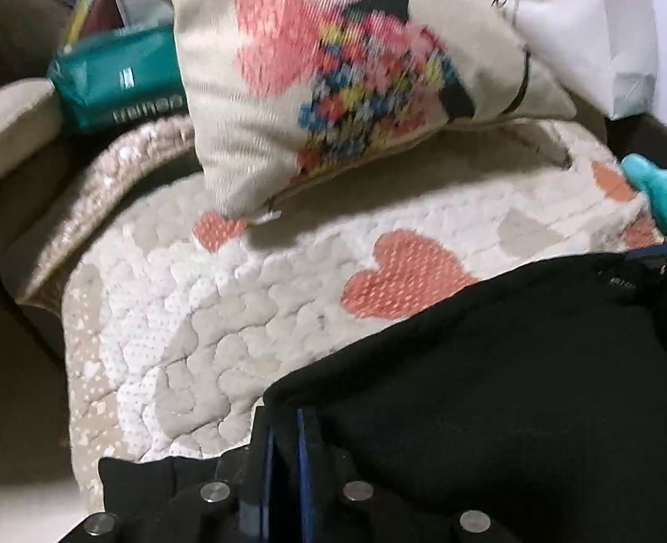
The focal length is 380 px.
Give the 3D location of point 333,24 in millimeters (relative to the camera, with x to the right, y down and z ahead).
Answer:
(5, -156, 200)

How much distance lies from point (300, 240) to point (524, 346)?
0.15 m

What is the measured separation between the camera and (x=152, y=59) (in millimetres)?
269

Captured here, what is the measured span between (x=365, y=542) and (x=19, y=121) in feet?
1.06

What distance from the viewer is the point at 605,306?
0.708ft

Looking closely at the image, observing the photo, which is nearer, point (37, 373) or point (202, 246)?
point (202, 246)

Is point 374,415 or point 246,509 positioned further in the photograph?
point 374,415

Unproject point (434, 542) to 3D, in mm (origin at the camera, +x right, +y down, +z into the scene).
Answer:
(21, 51, 57)

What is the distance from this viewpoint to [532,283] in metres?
0.22

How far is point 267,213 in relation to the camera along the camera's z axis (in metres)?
0.23

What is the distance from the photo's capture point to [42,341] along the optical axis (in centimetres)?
38.6

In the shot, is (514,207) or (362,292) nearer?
(362,292)

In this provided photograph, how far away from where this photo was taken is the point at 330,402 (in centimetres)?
14.4

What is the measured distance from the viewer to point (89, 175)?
0.841 feet

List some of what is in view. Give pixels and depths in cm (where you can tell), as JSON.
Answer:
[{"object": "white paper bag", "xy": [606, 16]}, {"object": "teal rectangular package", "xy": [116, 80], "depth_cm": 25.2}, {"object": "white quilted heart-pattern bed cover", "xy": [226, 304], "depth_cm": 20.8}, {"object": "black fabric pants", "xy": [532, 396]}]

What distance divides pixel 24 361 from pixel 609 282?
821 mm

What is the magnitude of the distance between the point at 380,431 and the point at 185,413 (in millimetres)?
98

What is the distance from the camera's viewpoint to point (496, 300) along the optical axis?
20.4cm
